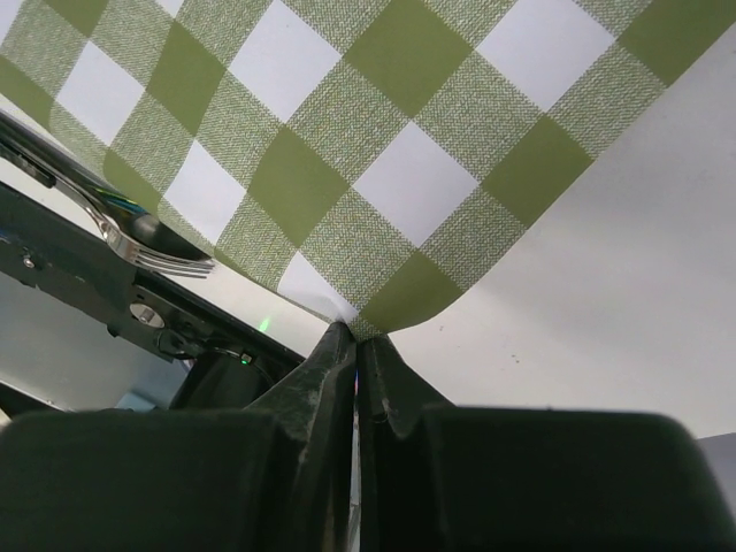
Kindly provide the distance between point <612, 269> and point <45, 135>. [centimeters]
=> 30 cm
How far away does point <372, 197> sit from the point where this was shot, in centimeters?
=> 14 cm
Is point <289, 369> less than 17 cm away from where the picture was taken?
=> No
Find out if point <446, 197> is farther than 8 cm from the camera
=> Yes
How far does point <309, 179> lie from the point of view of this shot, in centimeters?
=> 14 cm
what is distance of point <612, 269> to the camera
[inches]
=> 8 in
